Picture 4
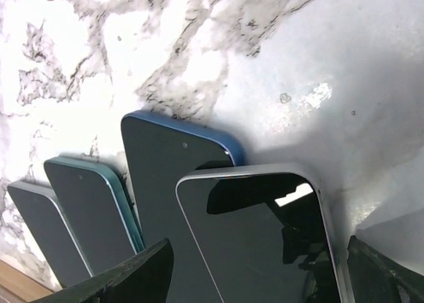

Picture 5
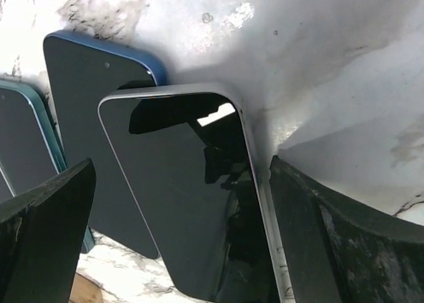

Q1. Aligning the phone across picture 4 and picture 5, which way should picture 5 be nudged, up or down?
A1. down

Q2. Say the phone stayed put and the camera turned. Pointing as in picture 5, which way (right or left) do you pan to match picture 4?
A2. left

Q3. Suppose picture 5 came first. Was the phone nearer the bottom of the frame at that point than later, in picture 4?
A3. no

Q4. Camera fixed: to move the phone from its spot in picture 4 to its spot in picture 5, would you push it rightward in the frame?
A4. no

